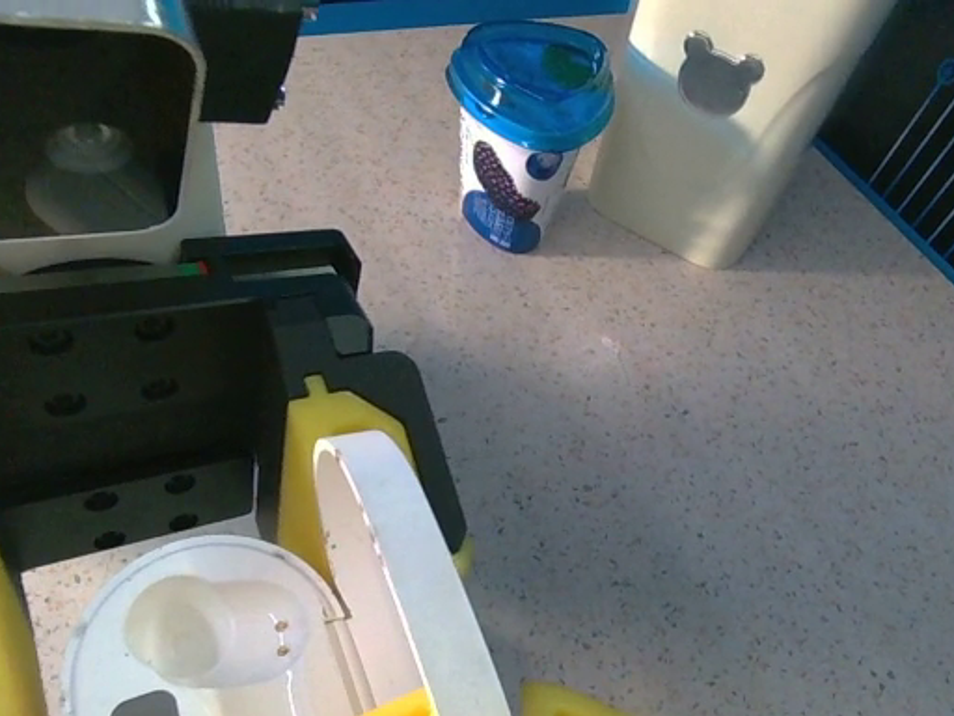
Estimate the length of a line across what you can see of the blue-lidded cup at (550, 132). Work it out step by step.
Actual size: about 8.2 cm
Edges: (463, 142), (602, 127)
Size in the image = sqrt((602 - 463)^2 + (142 - 127)^2) = 140 px
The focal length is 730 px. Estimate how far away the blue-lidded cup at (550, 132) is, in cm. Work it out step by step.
Distance from the camera = focal length * actual size / size in the image = 730 * 8.2 / 140 = 42.8 cm
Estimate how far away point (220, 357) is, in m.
0.140
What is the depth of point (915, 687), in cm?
34.8
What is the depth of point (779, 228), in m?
0.537
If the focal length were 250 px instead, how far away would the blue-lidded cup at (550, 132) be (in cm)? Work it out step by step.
Distance from the camera = focal length * actual size / size in the image = 250 * 8.2 / 140 = 14.6 cm
